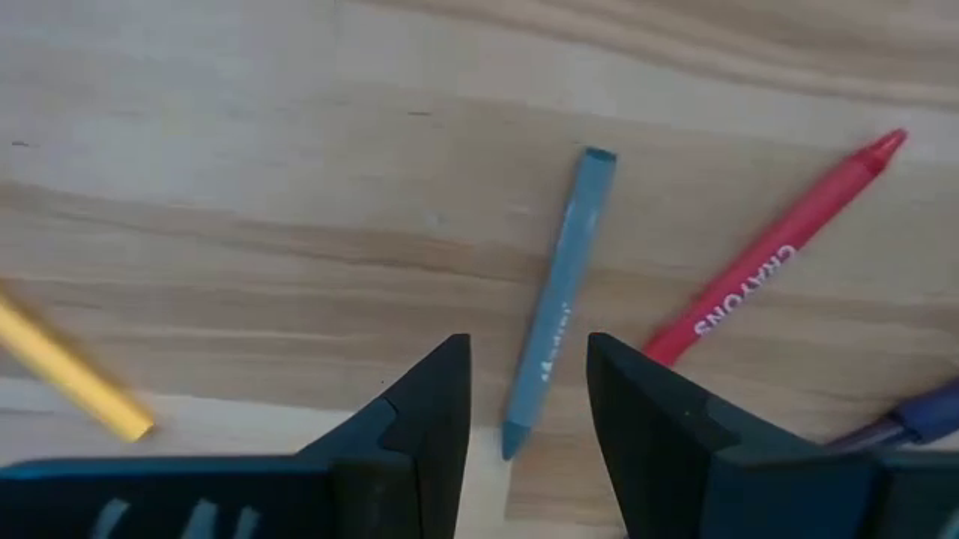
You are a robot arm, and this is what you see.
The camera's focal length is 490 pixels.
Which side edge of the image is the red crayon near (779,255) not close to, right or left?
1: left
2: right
1
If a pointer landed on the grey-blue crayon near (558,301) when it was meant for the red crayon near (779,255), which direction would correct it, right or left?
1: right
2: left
1
